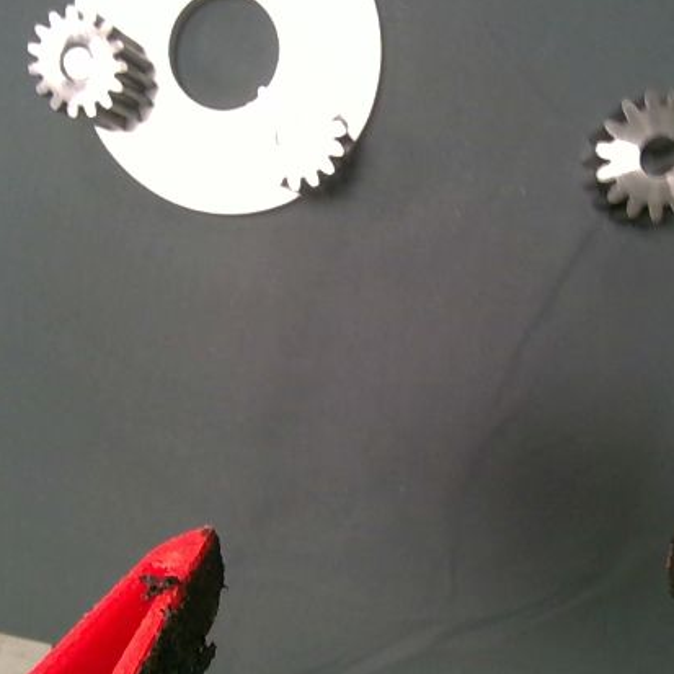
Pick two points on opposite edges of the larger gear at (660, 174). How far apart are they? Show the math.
Physical size ≈ 4.8 cm
Endpoints: (660, 97), (660, 221)
Size in pixels = 221 − 97 = 124 px
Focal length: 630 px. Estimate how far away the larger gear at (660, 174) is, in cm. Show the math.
Distance = focal length × physical size ÷ size in pixels = 630 × 4.8 ÷ 124 = 24.4 cm
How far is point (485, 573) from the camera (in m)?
0.307
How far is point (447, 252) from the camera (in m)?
0.288
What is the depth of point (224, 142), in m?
0.277
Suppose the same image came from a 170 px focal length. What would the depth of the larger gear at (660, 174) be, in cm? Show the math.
Distance = focal length × physical size ÷ size in pixels = 170 × 4.8 ÷ 124 = 6.6 cm
